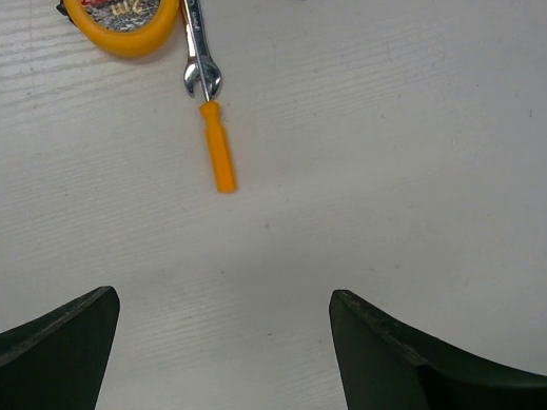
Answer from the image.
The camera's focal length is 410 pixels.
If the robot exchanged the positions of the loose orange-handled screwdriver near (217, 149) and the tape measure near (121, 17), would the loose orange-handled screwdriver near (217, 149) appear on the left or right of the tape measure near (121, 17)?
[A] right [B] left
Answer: B
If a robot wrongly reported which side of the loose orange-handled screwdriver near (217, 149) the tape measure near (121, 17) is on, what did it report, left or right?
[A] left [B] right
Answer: B
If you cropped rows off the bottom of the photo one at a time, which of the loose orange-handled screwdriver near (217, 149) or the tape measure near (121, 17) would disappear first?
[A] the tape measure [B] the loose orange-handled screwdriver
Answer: B
